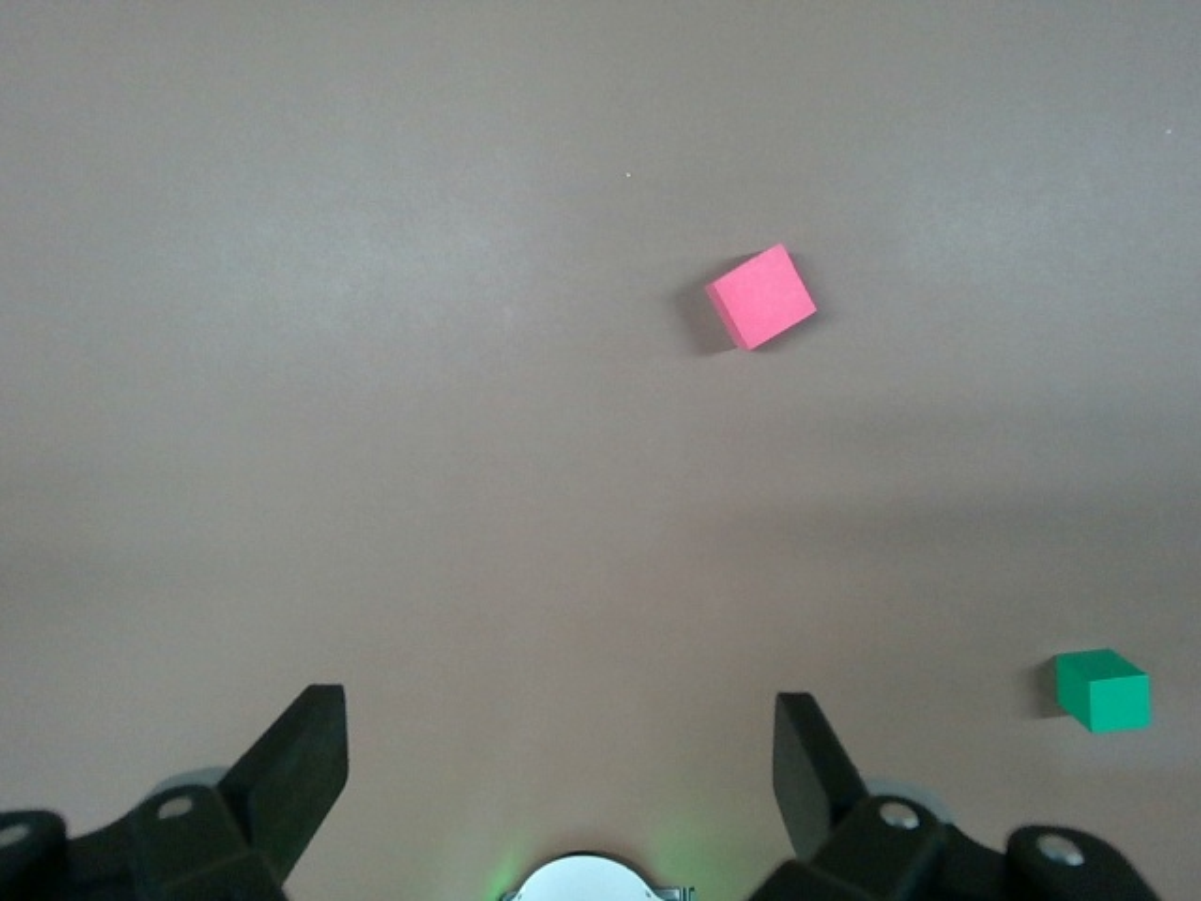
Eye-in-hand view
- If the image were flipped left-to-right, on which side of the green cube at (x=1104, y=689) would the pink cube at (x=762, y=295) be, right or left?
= right
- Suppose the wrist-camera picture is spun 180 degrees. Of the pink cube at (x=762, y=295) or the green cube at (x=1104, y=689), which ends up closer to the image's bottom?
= the pink cube
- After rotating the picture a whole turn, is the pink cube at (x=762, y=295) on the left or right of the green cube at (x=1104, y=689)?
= left
